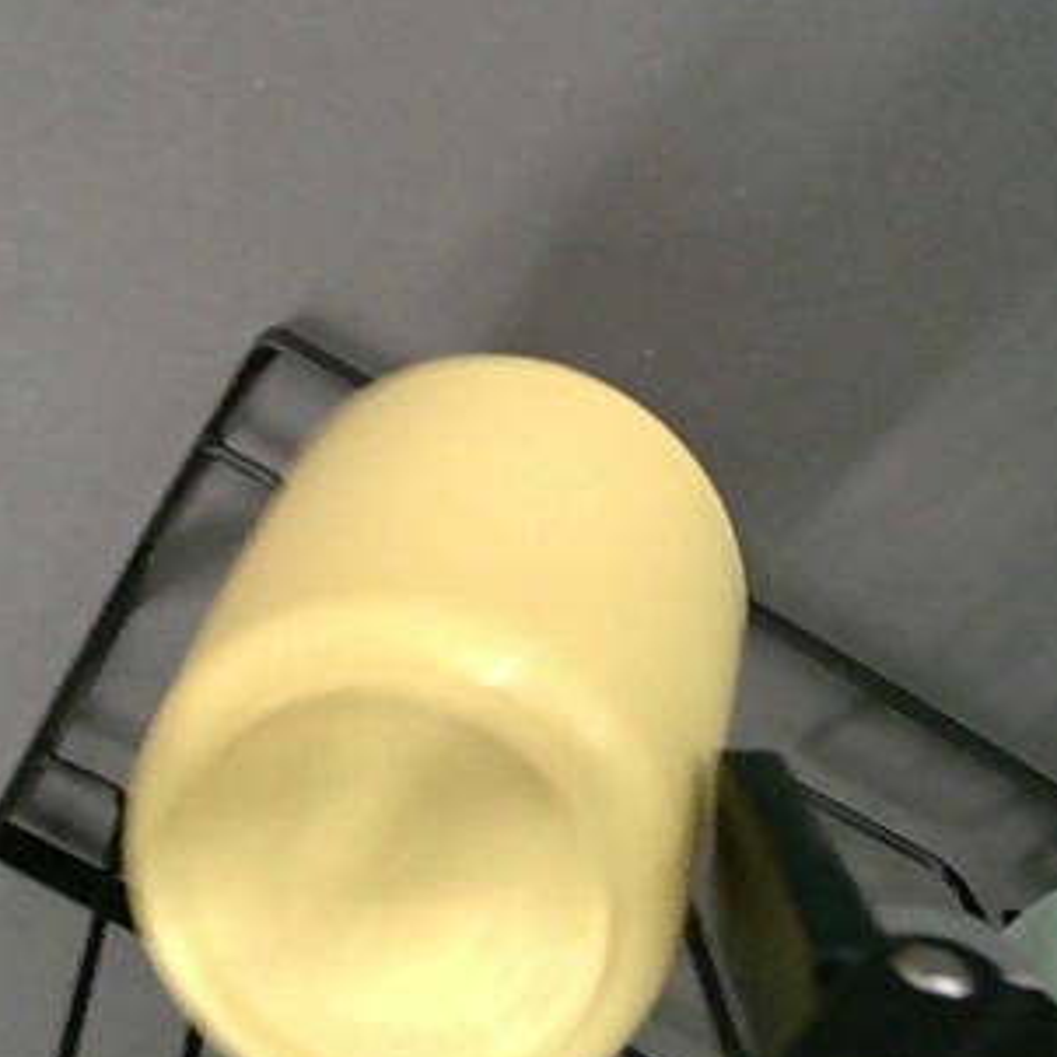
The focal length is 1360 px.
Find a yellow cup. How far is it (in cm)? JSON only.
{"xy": [418, 820], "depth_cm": 14.0}
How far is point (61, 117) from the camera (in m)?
0.270
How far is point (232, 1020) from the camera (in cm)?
14.2
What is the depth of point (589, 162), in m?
0.270
